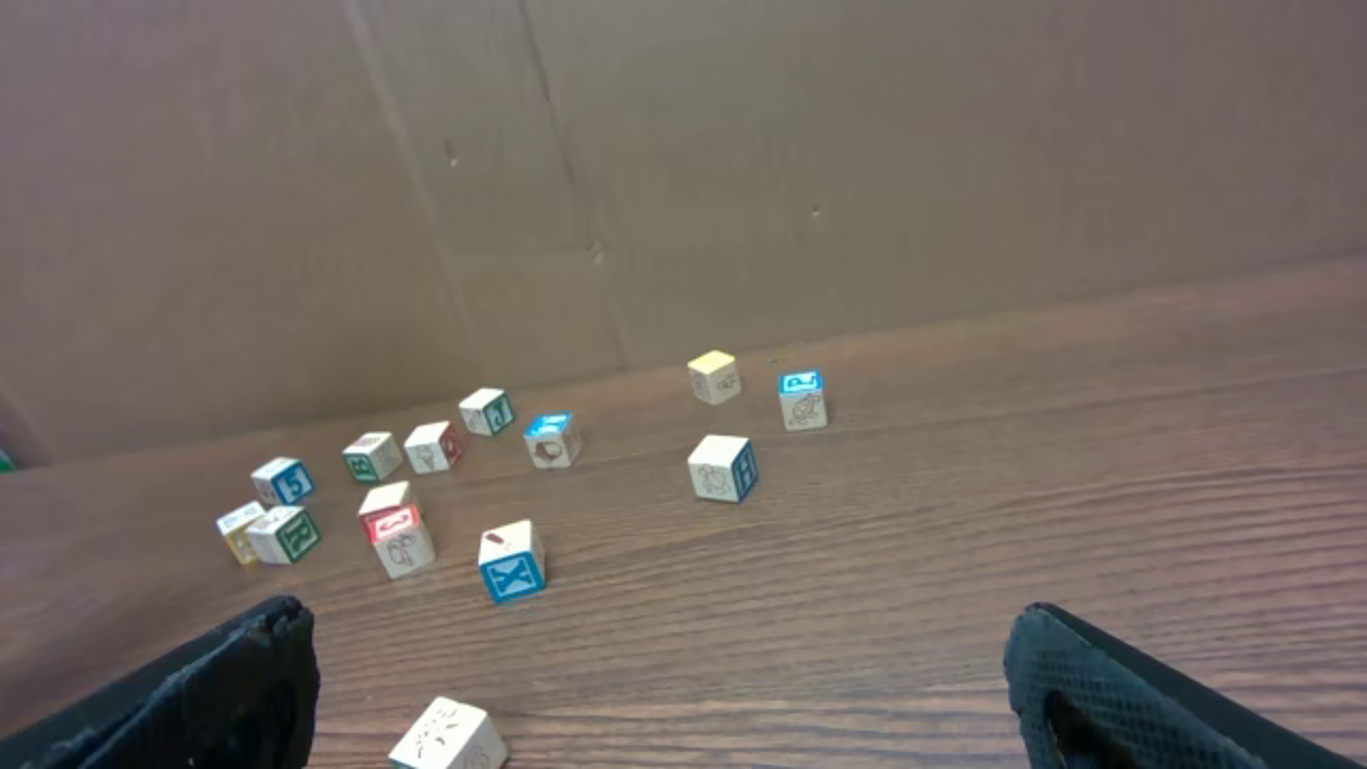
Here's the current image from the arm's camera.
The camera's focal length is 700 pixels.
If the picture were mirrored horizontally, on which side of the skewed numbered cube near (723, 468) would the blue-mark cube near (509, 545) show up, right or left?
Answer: right
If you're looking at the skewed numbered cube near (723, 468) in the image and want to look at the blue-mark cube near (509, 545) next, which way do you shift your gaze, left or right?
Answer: left
